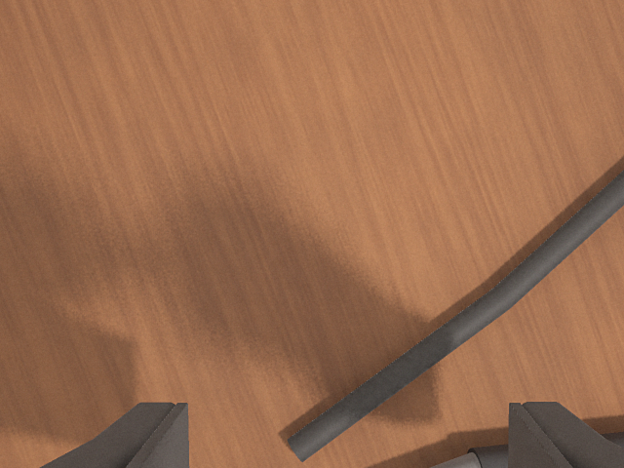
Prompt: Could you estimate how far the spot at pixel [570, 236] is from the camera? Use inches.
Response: About 6.5 inches from the camera.

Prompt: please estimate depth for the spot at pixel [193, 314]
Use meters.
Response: It's about 0.164 meters away.

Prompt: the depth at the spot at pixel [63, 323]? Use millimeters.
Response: Close to 161 millimeters.

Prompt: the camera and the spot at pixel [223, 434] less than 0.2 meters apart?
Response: Yes.

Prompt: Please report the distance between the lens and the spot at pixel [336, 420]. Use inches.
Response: Depth: 6.3 inches.

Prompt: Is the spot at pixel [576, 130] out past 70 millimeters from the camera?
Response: Yes.

